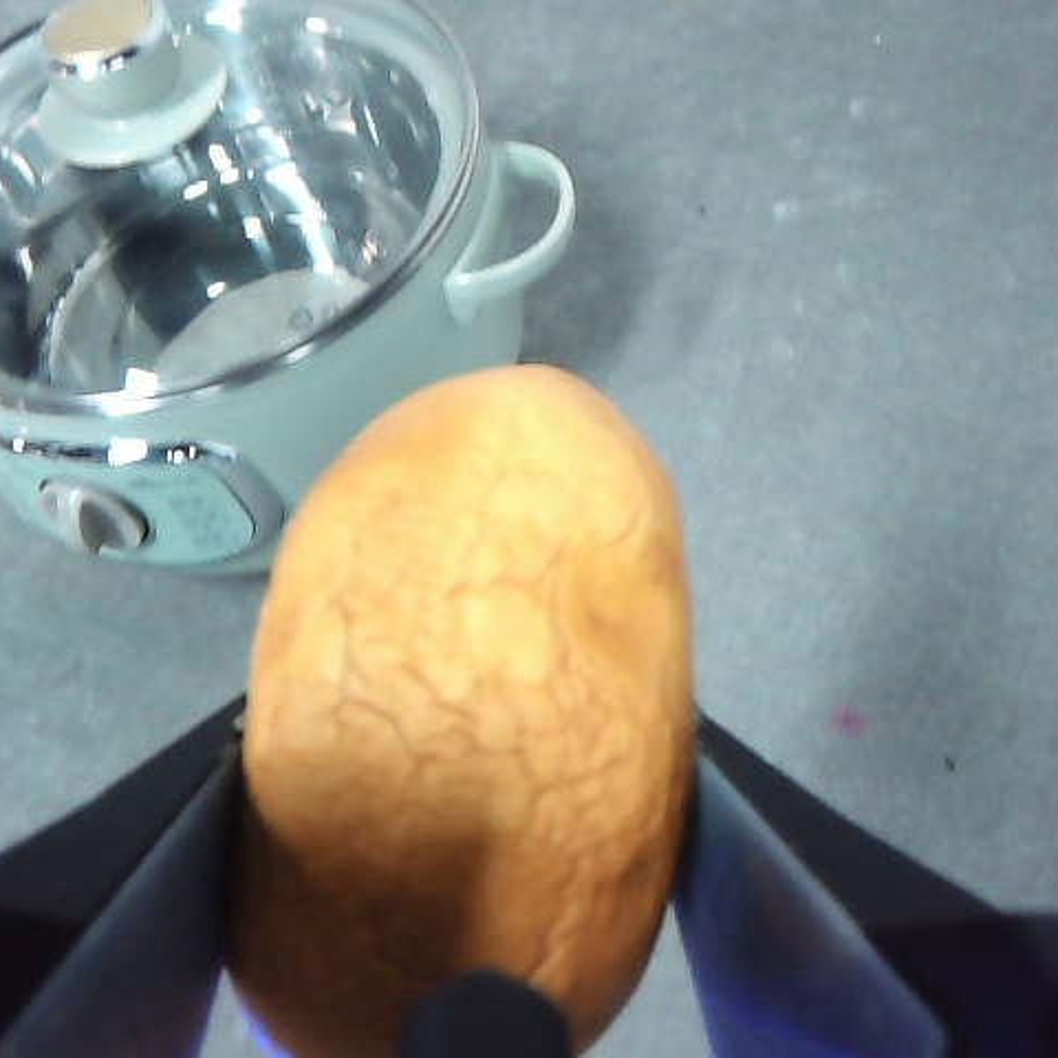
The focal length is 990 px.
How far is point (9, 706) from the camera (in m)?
0.428
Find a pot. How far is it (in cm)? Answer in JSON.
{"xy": [181, 236], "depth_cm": 47.9}
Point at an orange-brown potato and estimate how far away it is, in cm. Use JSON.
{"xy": [470, 737], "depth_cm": 9.0}
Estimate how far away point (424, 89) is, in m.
0.384
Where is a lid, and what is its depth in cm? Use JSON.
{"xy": [153, 199], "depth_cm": 46.5}
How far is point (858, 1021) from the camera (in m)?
0.079
